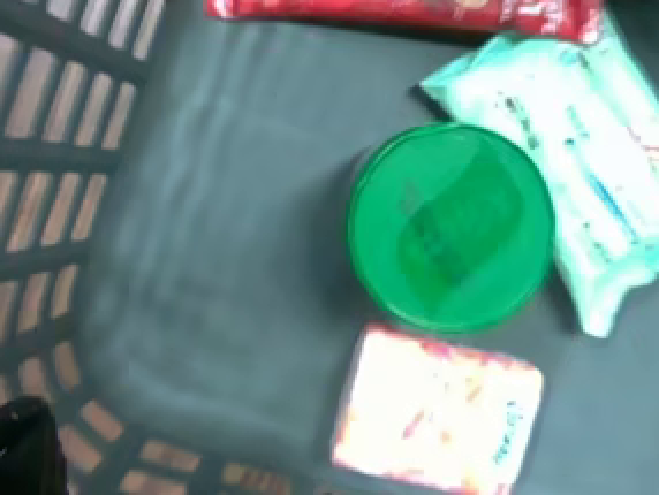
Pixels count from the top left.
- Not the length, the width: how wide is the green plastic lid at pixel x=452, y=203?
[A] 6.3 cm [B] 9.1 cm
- A
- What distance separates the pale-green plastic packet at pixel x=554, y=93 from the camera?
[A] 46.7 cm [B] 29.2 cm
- B
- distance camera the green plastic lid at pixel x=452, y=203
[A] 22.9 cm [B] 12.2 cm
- A
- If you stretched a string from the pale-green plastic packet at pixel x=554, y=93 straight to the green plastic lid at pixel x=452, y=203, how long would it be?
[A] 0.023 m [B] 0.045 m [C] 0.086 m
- C
